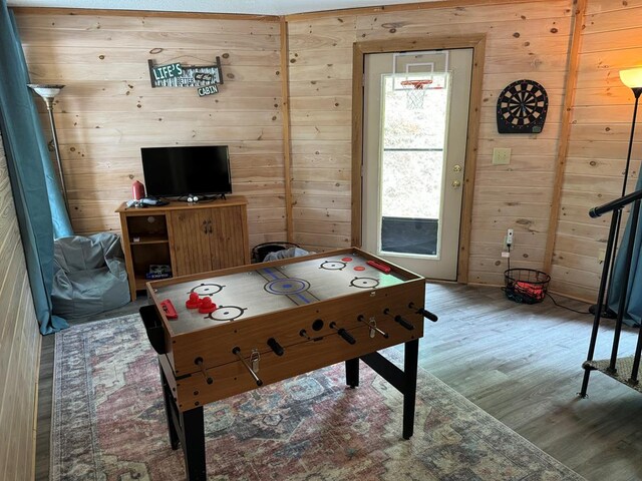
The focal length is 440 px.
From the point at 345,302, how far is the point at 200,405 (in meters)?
0.64

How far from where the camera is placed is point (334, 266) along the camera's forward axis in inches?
85.6

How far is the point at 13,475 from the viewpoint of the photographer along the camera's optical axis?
1.51m

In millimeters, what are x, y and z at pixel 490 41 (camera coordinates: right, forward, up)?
(1342, 3492, 1581)

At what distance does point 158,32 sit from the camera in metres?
3.77

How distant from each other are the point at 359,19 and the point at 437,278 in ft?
7.81

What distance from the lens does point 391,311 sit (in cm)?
183

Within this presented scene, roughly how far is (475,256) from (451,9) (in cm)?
206

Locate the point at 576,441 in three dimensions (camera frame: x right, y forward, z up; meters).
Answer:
(1.18, 2.03, -0.93)

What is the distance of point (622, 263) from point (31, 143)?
14.0 feet

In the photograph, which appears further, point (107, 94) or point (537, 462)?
point (107, 94)

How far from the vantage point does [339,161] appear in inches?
161

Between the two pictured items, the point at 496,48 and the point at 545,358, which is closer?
the point at 545,358

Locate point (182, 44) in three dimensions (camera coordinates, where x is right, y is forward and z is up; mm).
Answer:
(-1212, 3838, 1711)

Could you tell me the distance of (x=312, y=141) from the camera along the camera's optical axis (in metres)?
4.14

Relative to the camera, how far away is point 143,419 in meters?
2.21

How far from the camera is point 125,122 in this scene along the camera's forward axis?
3.86 meters

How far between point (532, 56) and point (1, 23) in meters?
3.79

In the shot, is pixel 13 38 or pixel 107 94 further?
pixel 107 94

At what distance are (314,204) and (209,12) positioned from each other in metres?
1.92

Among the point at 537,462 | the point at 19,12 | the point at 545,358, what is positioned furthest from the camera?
the point at 19,12

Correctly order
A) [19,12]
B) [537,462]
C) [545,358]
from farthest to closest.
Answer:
[19,12] > [545,358] > [537,462]

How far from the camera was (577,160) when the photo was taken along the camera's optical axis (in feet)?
11.4
